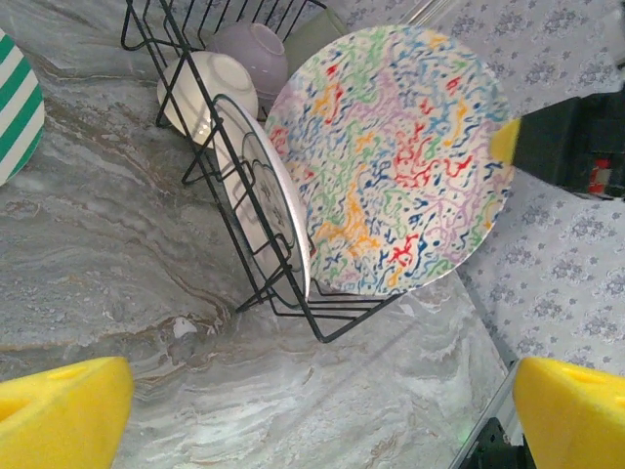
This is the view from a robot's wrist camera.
Question: To get the striped plate near 22,112 over to the squiggled plate near 381,127, would it have to go right or left in the image?
Answer: right

Question: In which vertical direction, as seen in the image, should the gripper move to get closer to the striped plate near 22,112?
Answer: up

